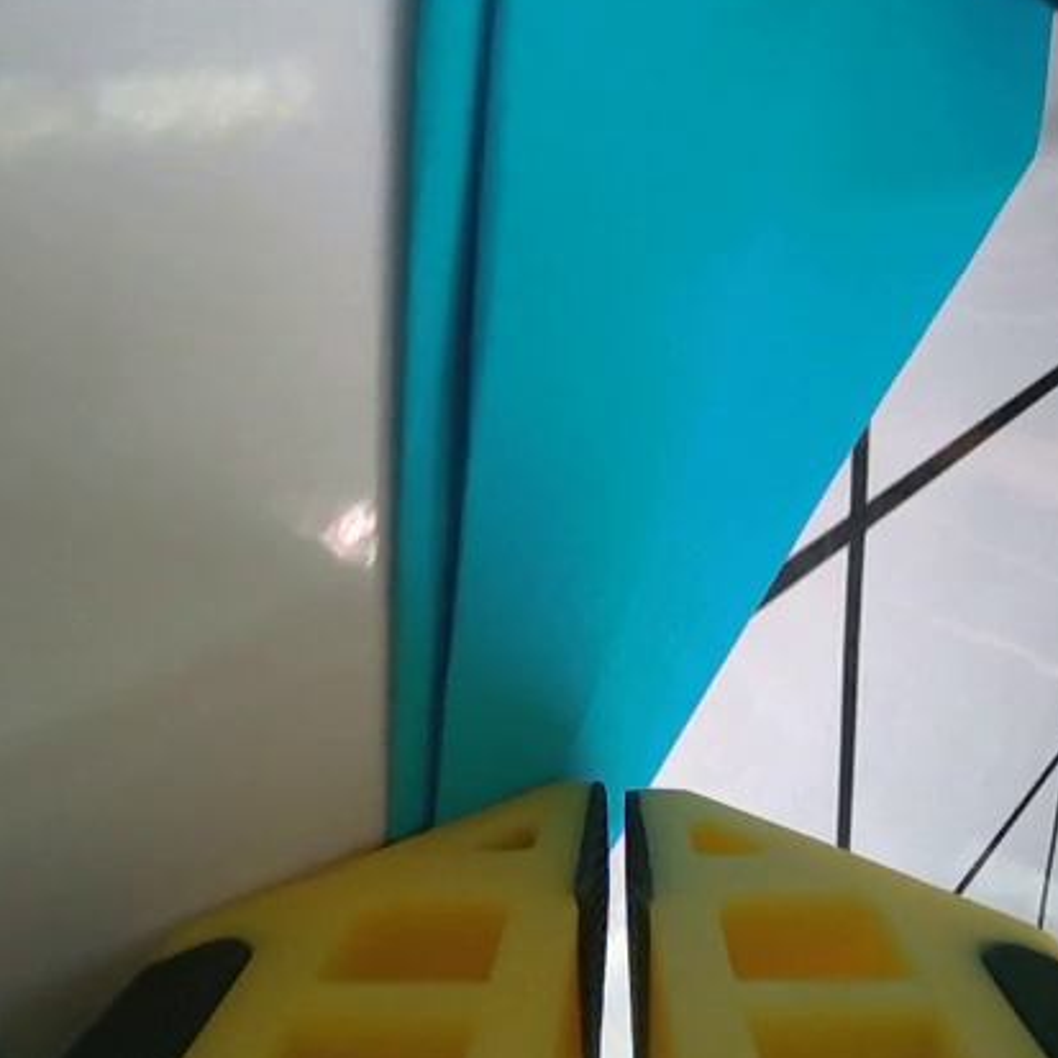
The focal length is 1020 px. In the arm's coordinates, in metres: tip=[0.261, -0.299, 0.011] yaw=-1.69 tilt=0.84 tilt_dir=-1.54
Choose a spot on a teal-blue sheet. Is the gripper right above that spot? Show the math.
Teal-blue sheet: at (733, 93)
Spot straight below the gripper: (580, 812)
Offset right in the picture ≈ 0.019 m
Offset up in the picture ≈ 0.065 m
Picture right, in the arm's axes = (cos(yaw), sin(yaw)) = (cos(-1.69), sin(-1.69)) = (-0.119, -0.993)
Picture up, in the arm's axes = (-sin(yaw), cos(yaw)) = (0.993, -0.119)
Move = offset right × picture right + offset up × picture up = 0.019 × (-0.119, -0.993) + 0.065 × (0.993, -0.119) = (0.062, -0.027) m
New position = tip + move = (0.261, -0.299) + (0.062, -0.027) = (0.323, -0.326) m
Length of the move = √(0.062² + (-0.027)²) = 0.068 m
Lined up (within 0.02 m)? 0.068 ≥ 0.02, so no
